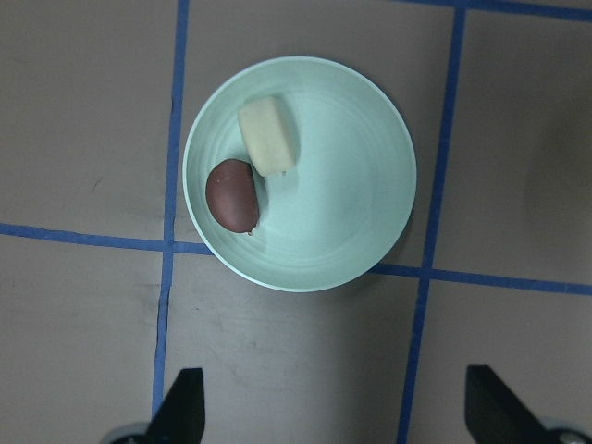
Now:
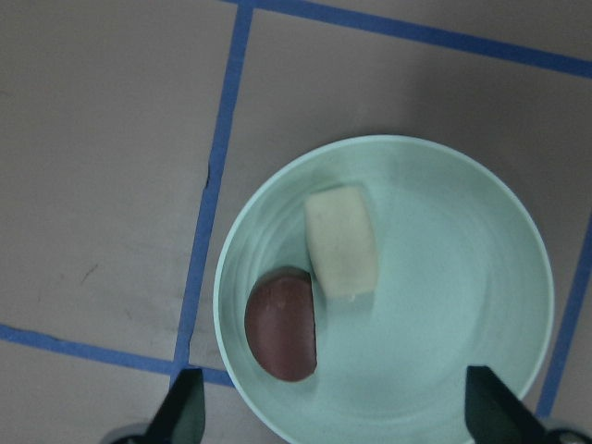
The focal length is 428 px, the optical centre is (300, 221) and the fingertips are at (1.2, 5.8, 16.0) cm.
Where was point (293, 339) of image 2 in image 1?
[239, 201]
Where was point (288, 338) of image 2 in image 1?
[234, 199]
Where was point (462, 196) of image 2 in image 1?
[347, 95]
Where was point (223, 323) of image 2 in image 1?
[192, 201]
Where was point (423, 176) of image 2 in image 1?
[319, 85]
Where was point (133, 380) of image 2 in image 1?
[137, 258]
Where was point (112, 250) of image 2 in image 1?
[110, 165]
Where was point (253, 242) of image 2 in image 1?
[208, 146]
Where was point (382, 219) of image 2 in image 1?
[297, 119]
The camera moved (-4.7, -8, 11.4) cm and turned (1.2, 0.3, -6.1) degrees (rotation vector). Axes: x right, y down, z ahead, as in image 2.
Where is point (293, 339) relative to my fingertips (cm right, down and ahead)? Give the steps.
In image 1: (239, 201)
Lens distortion: small
Corrected for the turn = (239, 201) rotated by (-1.2, -0.3, 6.1) degrees = (239, 203)
Shift in y = 203 - 339 = -136 px
Pixels from centre = 203 - 221 = -18 px
Depth = (focal length × move down - pixels from centre × move ahead) / shift = (428 × (-8) - (-18) × 11.4) / (-136) = (-3424 - (-205.2)) / (-136) = -3218.8 / (-136) = 23.7 cm
Right of the camera = (x - centre x) × depth / focal length = (293 - 300) × 23.7 / 428 = -0.4 cm
Down from the camera = (y - centre y) × depth / focal length = (339 - 221) × 23.7 / 428 = 6.5 cm
From the fingertips = (right, down, depth) - fingertips = (-0.4, 6.5, 23.7) - (1.2, 5.8, 16.0) = (-1.6, 0.7, 7.7) cm
Would closing now pinch that exact spot? no
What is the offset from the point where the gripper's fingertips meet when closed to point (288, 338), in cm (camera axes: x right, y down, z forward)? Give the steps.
In image 1: (234, 199)
Lens distortion: small
Corrected for the turn = (234, 199) rotated by (-1.2, -0.3, 6.1) degrees = (234, 201)
Shift in y = 201 - 338 = -137 px
Pixels from centre = 201 - 221 = -20 px
Depth = (focal length × move down - pixels from centre × move ahead) / shift = (428 × (-8) - (-20) × 11.4) / (-137) = (-3424 - (-228)) / (-137) = -3196 / (-137) = 23.3 cm
Right of the camera = (x - centre x) × depth / focal length = (288 - 300) × 23.3 / 428 = -0.7 cm
Down from the camera = (y - centre y) × depth / focal length = (338 - 221) × 23.3 / 428 = 6.4 cm
From the fingertips = (right, down, depth) - fingertips = (-0.7, 6.4, 23.3) - (1.2, 5.8, 16.0) = (-1.9, 0.6, 7.3) cm
Would closing now pinch that exact spot? no
